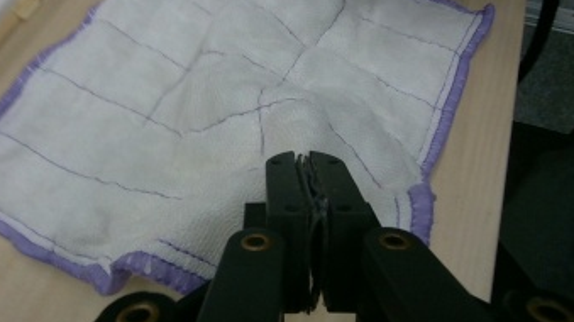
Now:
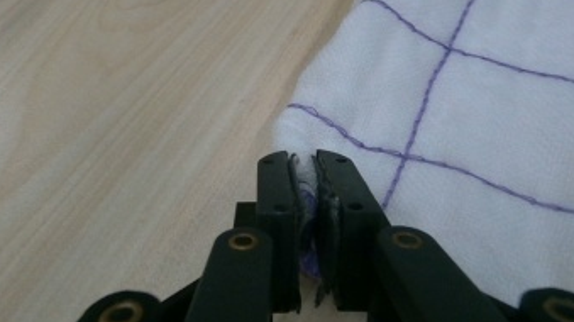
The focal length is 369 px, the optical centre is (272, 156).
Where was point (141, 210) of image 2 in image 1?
[17, 301]
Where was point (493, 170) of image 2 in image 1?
hidden
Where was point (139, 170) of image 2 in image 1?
[17, 270]
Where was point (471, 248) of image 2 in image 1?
hidden
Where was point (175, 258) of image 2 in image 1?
out of view
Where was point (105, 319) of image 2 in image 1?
on the gripper
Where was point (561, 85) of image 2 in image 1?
hidden
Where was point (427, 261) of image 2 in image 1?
on the gripper
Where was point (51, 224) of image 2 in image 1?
out of view
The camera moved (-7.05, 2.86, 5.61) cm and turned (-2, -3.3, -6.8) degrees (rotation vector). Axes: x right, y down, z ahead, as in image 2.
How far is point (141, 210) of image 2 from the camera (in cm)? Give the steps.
Match in image 1: (17, 301)
Lens distortion: small
With the camera's turn undone = (17, 301) rotated by (2, 3.3, 6.8) degrees = (36, 253)
Shift in x = 36 - 141 = -105 px
Pixels from centre = 36 - 272 = -236 px
Depth = (focal length · move right - pixels from centre · move ahead) / shift = (369 · (-7.05) - (-236) · 5.61) / (-105) = (-2601.45 - (-1323.96)) / (-105) = -1277.49 / (-105) = 12.2 cm
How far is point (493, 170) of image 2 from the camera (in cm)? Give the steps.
Match in image 1: hidden, so can't triangulate
Estimated depth ≈ 10.5 cm
